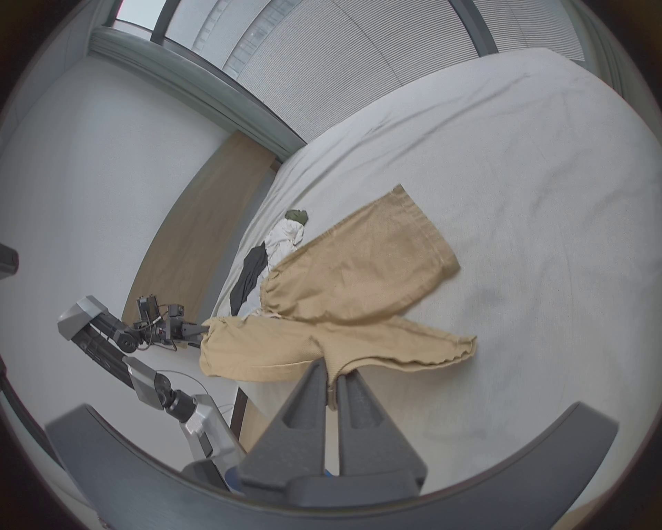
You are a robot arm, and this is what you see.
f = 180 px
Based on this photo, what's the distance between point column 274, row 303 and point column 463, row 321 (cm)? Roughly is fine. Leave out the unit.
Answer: 40
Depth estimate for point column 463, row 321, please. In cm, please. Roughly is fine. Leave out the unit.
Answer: 19
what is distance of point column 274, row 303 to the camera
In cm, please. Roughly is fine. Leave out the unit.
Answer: 44
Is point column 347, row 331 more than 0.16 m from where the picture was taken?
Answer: yep
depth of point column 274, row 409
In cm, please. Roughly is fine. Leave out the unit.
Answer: 34
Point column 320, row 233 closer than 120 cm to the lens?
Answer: yep
